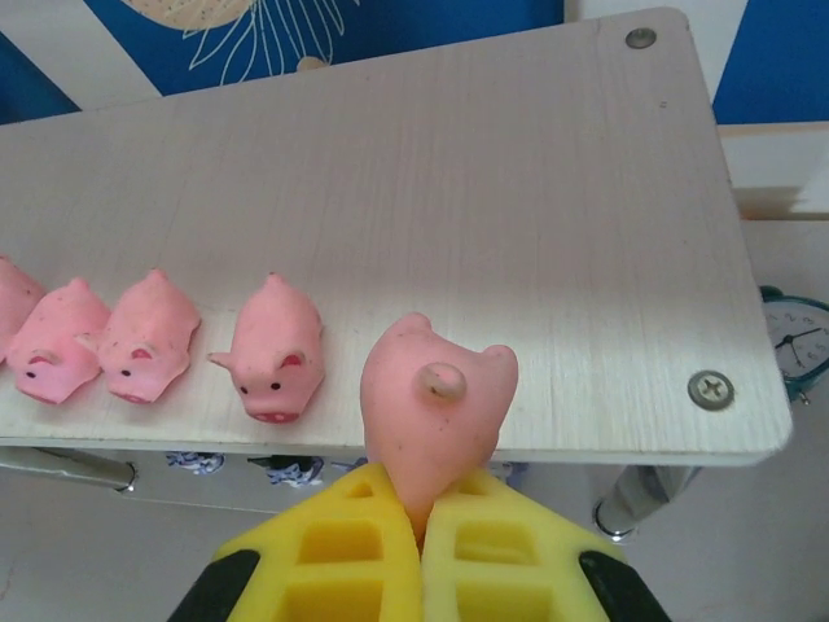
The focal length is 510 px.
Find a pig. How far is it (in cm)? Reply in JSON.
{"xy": [276, 350], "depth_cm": 16.3}
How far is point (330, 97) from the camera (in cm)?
25.5
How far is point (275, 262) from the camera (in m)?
0.21
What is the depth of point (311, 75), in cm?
26.7
